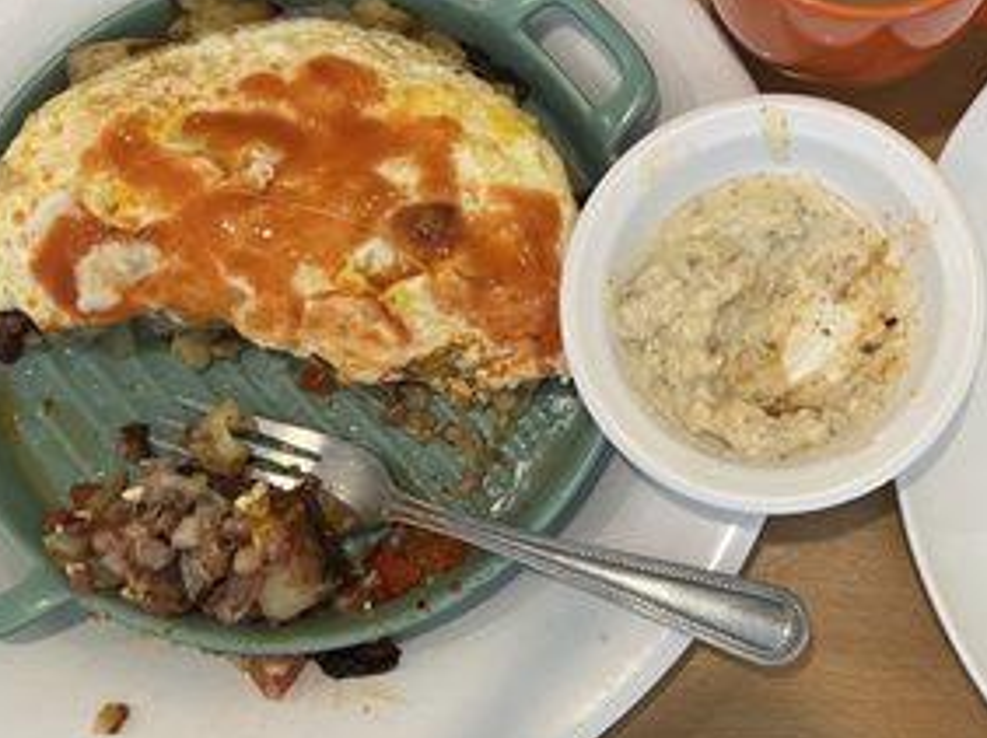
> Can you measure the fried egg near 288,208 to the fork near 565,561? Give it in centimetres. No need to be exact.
11
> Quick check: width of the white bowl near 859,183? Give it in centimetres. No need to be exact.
10
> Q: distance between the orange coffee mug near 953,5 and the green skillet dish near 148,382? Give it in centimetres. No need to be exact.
24
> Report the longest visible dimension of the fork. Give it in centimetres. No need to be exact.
17
